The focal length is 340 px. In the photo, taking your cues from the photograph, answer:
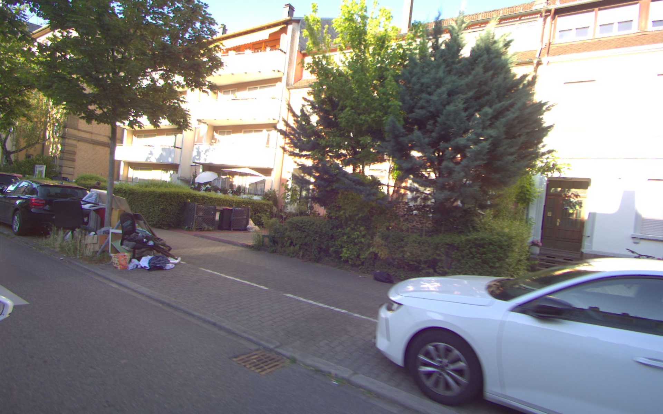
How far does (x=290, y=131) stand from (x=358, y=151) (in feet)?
6.91

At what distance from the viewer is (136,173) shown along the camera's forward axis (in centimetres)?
2906

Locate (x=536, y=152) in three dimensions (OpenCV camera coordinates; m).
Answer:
(4.27, -1.30, 7.17)

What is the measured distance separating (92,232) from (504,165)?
904 centimetres

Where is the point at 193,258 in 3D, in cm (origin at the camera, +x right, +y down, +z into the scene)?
(-350, 101, 853)

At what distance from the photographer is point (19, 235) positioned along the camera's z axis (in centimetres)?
858

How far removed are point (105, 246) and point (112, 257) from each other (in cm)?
36

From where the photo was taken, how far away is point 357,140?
28.7 ft

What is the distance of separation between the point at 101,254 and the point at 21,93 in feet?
52.7

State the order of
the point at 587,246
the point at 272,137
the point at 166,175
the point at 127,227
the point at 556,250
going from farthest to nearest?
the point at 166,175 > the point at 272,137 > the point at 556,250 > the point at 587,246 > the point at 127,227

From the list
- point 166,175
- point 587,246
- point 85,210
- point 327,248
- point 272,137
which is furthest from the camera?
point 166,175

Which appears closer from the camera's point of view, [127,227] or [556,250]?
[127,227]

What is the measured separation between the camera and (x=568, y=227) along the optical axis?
13.6 metres

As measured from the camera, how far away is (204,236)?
1267 centimetres

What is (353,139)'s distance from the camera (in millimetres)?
8958

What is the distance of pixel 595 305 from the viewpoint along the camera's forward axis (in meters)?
3.69

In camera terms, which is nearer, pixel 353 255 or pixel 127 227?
pixel 127 227

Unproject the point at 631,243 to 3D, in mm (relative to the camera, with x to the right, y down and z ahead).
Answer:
(10317, 898, 11799)

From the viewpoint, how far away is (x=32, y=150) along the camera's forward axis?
32090mm

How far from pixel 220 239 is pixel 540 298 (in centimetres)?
1114

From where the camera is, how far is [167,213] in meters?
13.9

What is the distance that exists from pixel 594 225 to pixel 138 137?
105 feet

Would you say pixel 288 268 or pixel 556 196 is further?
pixel 556 196
